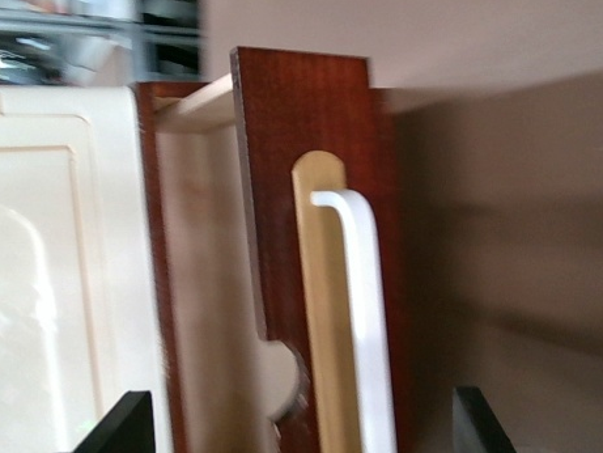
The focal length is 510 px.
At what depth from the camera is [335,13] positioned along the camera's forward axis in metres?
0.476

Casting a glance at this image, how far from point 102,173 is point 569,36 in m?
0.297

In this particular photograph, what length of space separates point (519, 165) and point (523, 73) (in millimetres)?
58

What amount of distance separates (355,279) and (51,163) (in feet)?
0.677

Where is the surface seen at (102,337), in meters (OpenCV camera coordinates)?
(-0.128, 0.072, 0.341)

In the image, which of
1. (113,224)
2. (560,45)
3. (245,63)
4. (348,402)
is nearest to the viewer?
(245,63)

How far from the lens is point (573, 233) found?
11.53 inches

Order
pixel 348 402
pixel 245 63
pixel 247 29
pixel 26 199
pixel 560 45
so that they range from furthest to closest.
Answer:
pixel 247 29, pixel 26 199, pixel 560 45, pixel 348 402, pixel 245 63

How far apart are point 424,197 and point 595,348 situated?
166 millimetres

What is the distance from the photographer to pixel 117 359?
0.345 metres

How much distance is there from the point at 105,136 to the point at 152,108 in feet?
0.116

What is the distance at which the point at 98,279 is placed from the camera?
1.105ft

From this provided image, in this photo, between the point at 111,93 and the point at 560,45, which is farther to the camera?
the point at 111,93

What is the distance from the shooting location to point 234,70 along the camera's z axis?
0.789 feet

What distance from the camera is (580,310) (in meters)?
0.295

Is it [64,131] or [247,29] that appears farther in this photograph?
[247,29]

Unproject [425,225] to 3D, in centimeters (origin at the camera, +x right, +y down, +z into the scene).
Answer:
(10.1, -0.1, 40.5)

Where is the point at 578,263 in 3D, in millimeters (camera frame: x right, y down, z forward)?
(166, 22, 292)

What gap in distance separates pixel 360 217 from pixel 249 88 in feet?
0.265

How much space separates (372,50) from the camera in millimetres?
436

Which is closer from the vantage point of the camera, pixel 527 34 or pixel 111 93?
pixel 527 34

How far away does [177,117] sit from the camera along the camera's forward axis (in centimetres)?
34.4

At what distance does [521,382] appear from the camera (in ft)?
1.120
